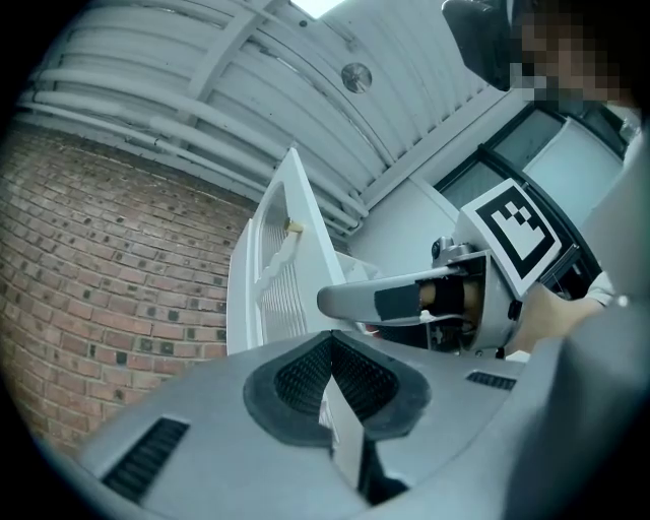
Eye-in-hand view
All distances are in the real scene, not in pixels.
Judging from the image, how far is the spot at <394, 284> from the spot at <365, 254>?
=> 164.8 cm
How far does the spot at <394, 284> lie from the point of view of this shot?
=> 9.5 cm
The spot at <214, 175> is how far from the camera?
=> 86.0 cm
